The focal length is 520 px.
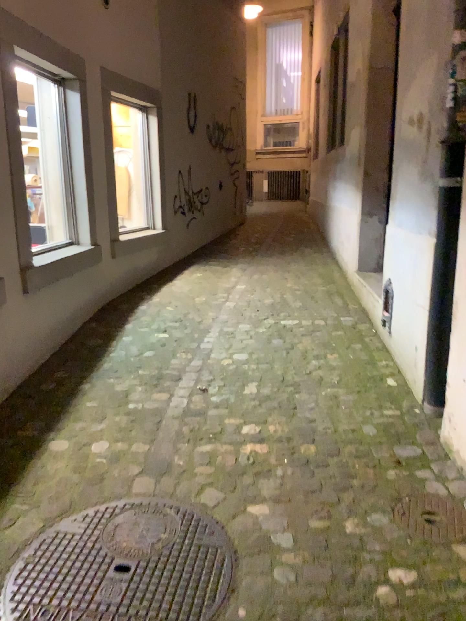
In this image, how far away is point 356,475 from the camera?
2.04m

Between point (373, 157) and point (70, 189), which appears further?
point (373, 157)

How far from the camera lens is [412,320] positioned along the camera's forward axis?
108 inches

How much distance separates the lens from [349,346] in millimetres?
3252

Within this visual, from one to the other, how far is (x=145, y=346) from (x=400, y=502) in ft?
6.30

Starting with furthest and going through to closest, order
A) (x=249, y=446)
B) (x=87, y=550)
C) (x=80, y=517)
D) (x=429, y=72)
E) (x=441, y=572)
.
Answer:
1. (x=429, y=72)
2. (x=249, y=446)
3. (x=80, y=517)
4. (x=87, y=550)
5. (x=441, y=572)

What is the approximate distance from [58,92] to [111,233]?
1.08 meters

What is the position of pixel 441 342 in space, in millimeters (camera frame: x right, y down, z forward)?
(950, 174, 2344)

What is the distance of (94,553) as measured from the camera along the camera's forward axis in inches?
66.1

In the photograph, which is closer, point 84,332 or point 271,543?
point 271,543

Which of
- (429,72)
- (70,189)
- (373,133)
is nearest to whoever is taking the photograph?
(429,72)

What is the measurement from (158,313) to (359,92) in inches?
96.8

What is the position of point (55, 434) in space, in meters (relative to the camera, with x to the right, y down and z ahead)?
(-0.80, 0.59, 2.35)

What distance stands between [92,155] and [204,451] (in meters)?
2.53

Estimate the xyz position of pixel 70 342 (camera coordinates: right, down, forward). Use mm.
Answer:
(-1071, 254, 3428)

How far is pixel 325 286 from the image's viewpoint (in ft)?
15.0

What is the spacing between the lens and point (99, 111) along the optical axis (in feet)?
12.5

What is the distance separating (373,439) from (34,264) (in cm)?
206

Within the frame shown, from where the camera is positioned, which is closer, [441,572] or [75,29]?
[441,572]

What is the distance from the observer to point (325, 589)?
1.51 metres

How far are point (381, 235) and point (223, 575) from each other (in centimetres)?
314

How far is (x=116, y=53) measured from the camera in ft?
13.3

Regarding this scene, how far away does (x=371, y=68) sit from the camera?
4.11 m
